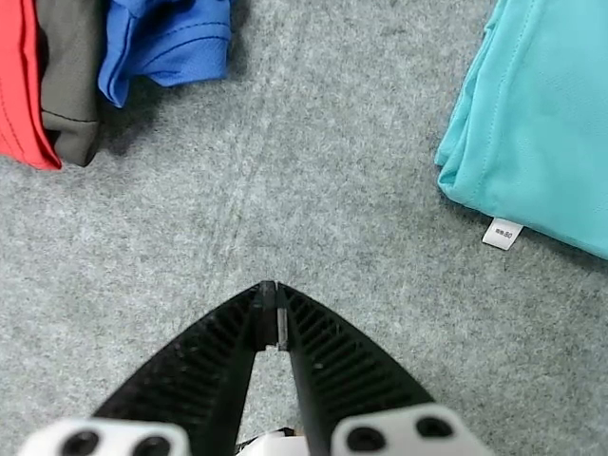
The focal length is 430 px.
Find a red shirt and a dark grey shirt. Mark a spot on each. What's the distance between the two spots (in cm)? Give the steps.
Red shirt: pixel (19, 85), depth ≈ 17.9 cm
Dark grey shirt: pixel (71, 76), depth ≈ 17.7 cm
Offset across the image ≈ 2.3 cm
Depth offset = 17.9 - 17.7 = 0.2 cm
Straight-line distance = √(offset across the image² + depth offset²) = √(2.3² + 0.2²) = 2.3 cm
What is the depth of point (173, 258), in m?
0.228
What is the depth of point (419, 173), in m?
0.218
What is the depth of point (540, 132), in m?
0.201
